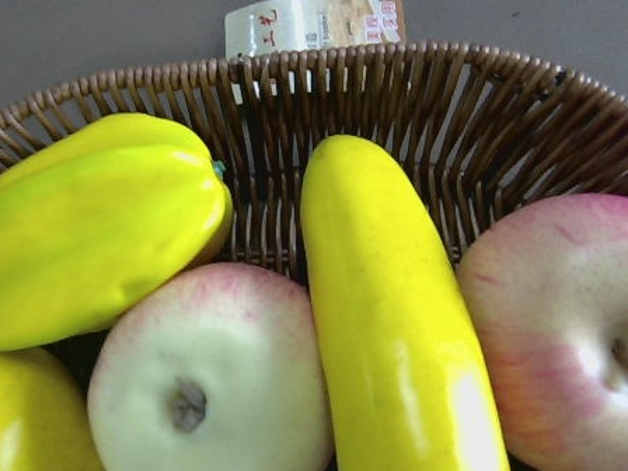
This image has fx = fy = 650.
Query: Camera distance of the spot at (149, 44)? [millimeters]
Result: 265
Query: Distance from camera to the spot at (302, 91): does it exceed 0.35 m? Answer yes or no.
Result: No.
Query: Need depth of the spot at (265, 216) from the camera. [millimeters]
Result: 252
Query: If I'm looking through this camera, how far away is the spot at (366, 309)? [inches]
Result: 6.7
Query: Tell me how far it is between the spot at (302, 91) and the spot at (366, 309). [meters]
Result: 0.089
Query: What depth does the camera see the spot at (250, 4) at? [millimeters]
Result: 262
